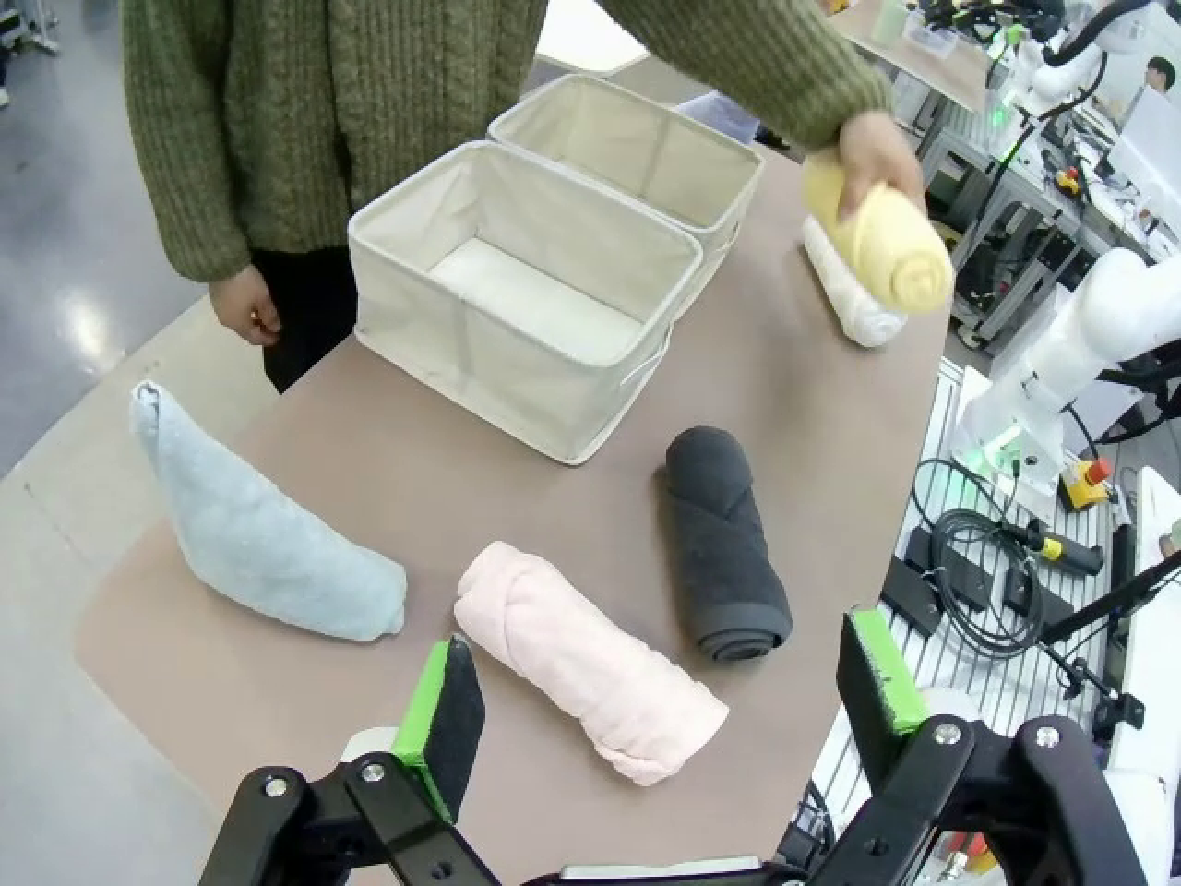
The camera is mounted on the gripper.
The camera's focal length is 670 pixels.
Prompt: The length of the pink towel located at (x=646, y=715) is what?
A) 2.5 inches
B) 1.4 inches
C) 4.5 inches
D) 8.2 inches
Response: D

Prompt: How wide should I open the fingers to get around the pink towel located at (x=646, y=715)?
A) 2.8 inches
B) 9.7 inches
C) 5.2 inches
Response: A

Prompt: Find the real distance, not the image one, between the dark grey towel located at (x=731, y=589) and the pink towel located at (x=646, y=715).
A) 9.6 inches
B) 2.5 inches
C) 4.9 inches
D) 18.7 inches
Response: C

